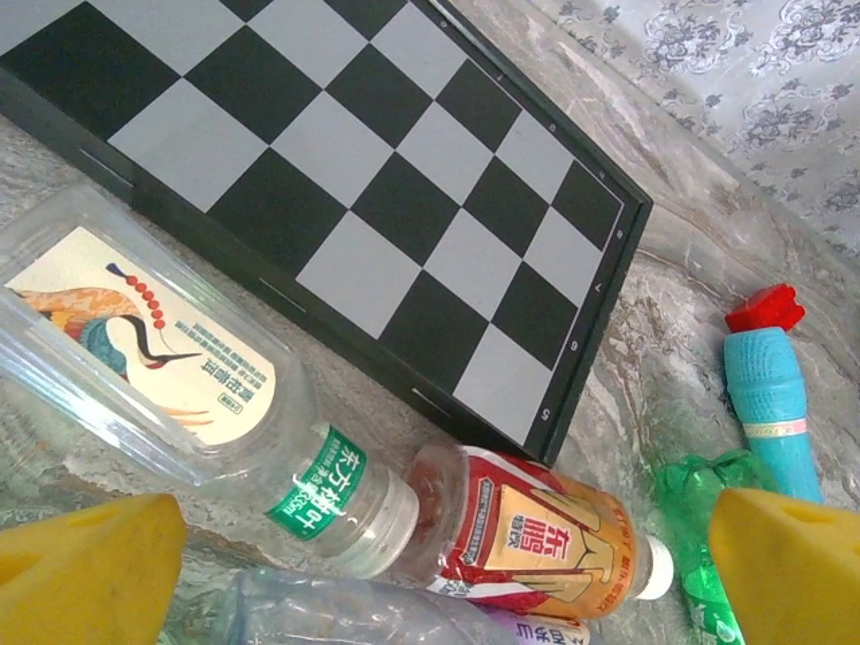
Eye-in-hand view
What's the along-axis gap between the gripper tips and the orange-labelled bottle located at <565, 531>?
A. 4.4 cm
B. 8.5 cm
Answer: B
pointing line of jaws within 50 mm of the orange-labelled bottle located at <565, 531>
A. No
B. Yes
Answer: A
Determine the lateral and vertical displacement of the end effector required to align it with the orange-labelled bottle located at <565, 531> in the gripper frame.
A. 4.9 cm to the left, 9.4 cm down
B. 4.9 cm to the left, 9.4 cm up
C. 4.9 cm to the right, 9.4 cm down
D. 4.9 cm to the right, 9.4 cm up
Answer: C
